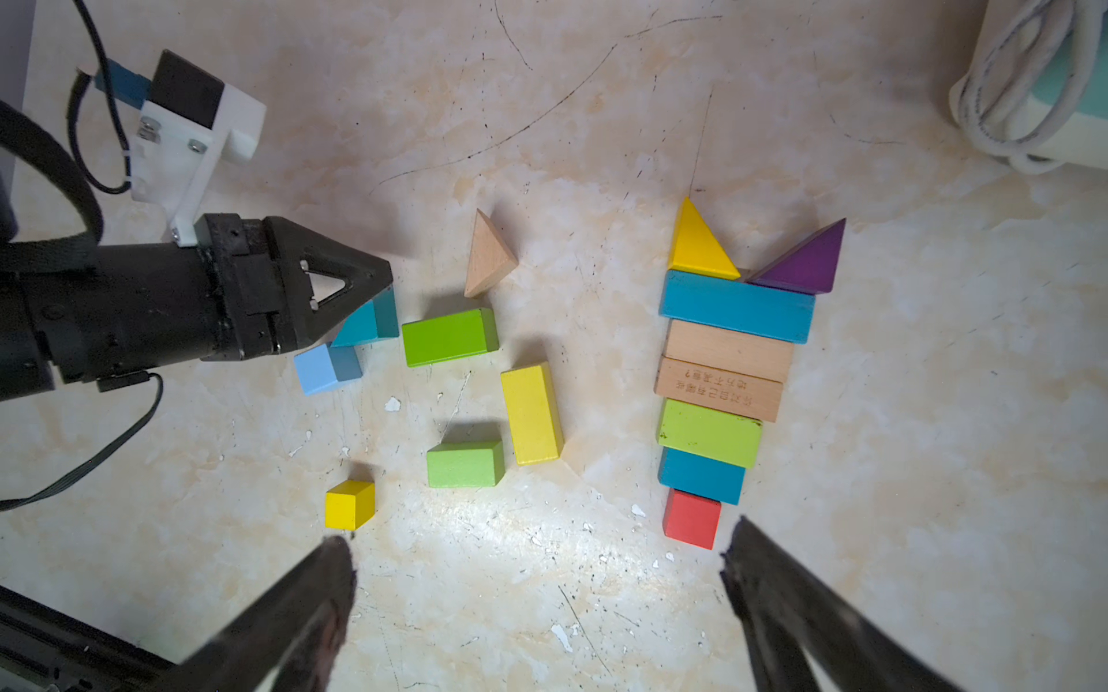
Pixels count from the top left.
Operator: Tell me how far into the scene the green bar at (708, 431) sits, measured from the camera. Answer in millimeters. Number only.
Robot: 254
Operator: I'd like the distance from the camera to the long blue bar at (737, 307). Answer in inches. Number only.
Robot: 9.9
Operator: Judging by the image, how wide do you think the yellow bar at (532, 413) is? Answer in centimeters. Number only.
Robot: 3.4
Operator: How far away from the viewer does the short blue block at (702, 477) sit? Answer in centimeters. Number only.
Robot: 25.5
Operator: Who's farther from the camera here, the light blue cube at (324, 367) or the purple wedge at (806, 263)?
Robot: light blue cube
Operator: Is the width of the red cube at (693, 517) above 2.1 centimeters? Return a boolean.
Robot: True
